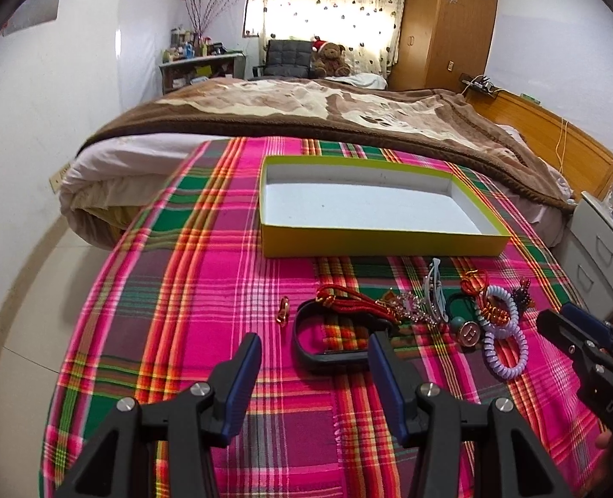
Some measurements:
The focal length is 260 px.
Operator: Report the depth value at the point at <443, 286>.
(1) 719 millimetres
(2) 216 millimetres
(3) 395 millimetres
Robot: (2) 216 millimetres
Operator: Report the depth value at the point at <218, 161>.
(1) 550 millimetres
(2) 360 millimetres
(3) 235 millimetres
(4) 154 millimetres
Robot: (2) 360 millimetres
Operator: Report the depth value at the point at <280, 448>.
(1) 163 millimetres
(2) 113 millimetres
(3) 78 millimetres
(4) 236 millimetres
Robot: (2) 113 millimetres
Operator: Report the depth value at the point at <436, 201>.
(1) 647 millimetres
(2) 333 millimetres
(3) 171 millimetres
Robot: (2) 333 millimetres
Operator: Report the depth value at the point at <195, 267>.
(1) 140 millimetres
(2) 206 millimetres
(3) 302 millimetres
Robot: (2) 206 millimetres
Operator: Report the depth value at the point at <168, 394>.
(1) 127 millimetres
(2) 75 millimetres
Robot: (1) 127 millimetres
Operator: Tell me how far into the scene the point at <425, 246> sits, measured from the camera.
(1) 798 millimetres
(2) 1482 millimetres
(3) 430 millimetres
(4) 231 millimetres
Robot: (4) 231 millimetres
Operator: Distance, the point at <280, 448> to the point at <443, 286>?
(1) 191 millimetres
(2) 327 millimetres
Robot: (1) 191 millimetres
